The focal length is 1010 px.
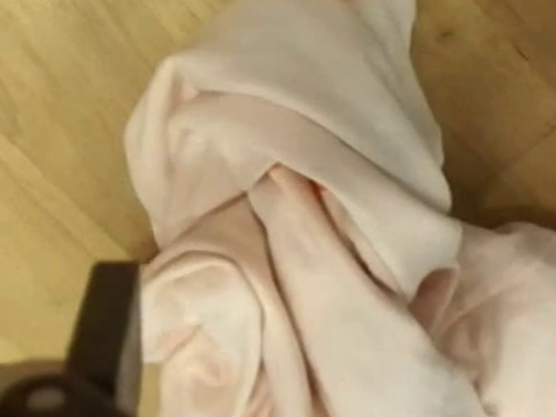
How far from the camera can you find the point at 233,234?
1.023ft

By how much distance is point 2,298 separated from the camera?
1.283 ft

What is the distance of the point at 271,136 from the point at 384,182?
1.40 inches

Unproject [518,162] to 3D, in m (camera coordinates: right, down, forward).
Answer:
(0.081, -0.016, 0.350)

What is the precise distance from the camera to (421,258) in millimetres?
309

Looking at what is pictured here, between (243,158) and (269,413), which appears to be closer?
(243,158)

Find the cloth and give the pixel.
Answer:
(359, 263)

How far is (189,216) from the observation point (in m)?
0.34

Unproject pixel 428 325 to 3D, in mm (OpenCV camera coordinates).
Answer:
(47, 37, 328)

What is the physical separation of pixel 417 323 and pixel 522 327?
0.04m

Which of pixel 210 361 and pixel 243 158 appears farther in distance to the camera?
pixel 210 361

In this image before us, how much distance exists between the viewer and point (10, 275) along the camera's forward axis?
386 millimetres

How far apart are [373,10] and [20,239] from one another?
0.16 m

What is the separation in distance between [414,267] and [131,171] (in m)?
0.10

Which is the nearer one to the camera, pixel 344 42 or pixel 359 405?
pixel 344 42

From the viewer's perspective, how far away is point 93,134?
360 mm

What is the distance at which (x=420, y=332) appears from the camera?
1.038ft

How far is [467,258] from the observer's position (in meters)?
0.34
